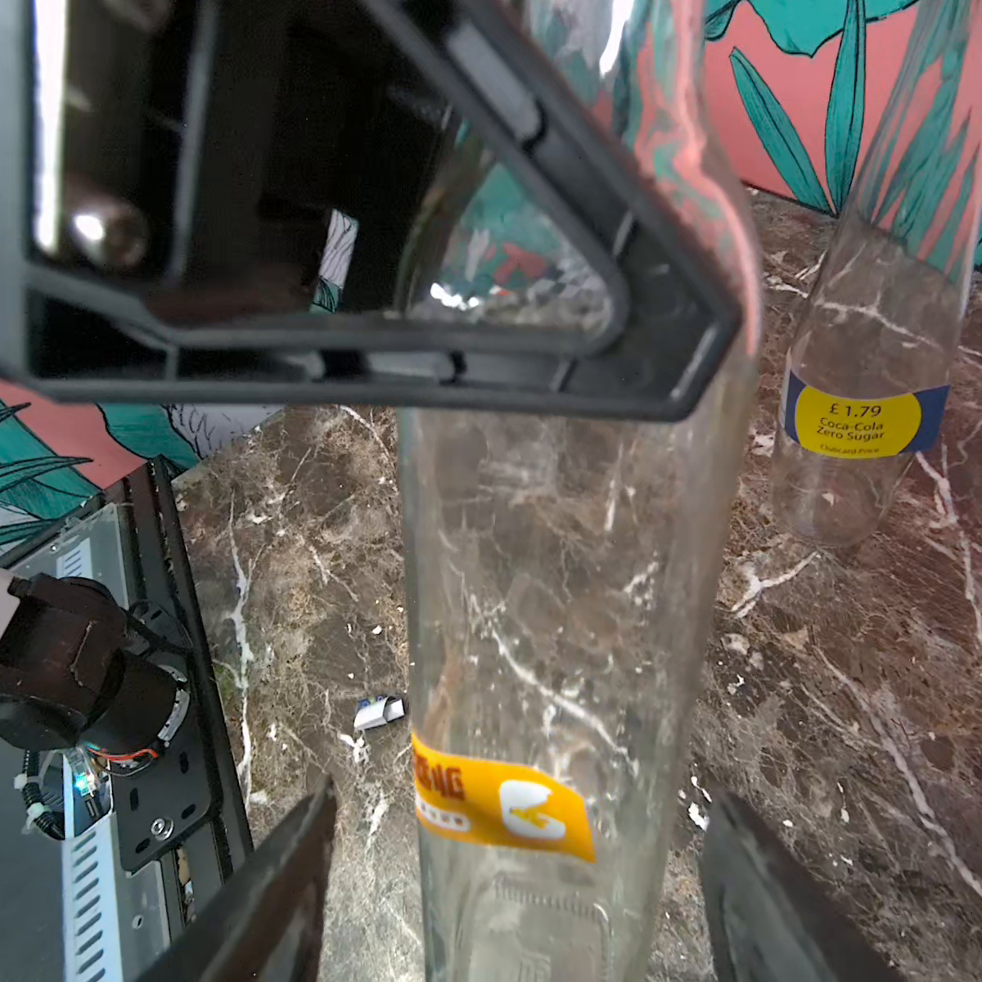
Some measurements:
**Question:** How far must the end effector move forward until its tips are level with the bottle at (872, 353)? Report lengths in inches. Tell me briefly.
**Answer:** About 7.8in, forward only.

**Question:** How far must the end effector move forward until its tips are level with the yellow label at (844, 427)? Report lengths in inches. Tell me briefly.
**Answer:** About 8.3in, forward only.

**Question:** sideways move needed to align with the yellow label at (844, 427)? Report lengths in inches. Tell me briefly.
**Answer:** Should be 6.7in right.

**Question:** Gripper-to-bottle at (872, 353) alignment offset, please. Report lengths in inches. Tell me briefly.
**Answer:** Move the gripper 6.5in right and 1.3in up.

